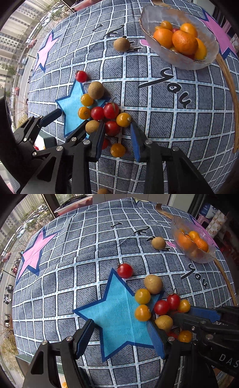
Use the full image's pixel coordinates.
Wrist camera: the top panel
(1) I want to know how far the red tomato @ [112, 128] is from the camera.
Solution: 122 millimetres.
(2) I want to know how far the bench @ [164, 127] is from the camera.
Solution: 116 millimetres.
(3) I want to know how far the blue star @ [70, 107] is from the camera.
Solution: 171 millimetres.
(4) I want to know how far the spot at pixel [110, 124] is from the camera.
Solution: 124 millimetres.
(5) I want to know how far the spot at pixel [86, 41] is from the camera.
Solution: 172 millimetres.
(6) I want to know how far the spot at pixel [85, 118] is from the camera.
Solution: 143 millimetres.
